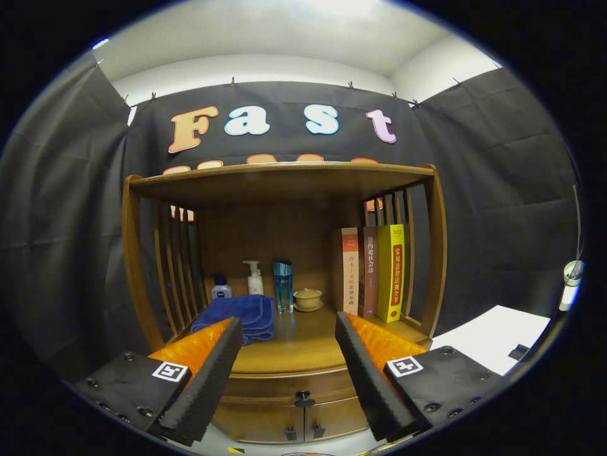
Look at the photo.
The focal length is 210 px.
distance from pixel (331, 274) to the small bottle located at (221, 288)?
34.5 centimetres.

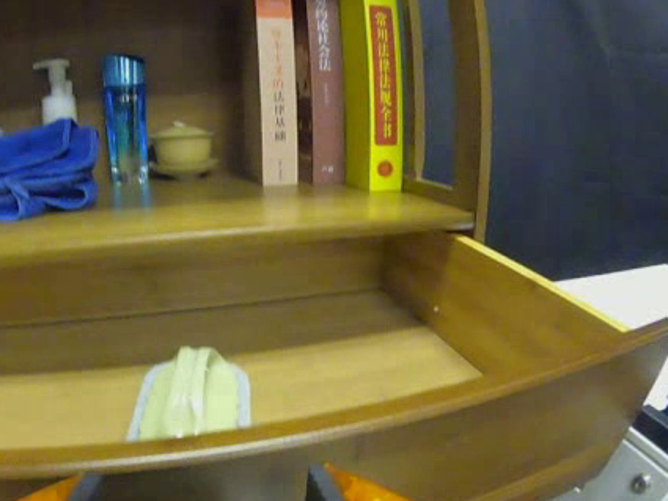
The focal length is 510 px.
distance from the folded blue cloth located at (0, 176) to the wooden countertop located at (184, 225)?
19.0 centimetres.

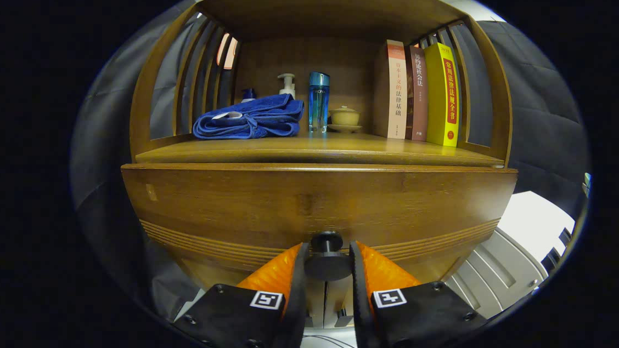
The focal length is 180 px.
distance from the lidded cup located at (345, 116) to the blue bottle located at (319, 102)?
8.5 centimetres.

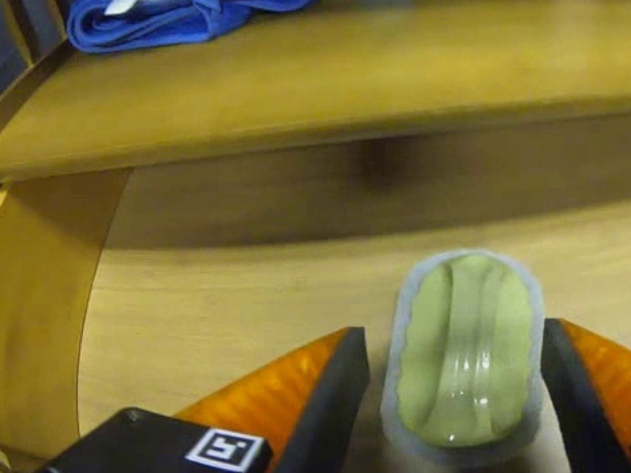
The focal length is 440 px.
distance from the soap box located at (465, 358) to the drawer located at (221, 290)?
16.4 centimetres.

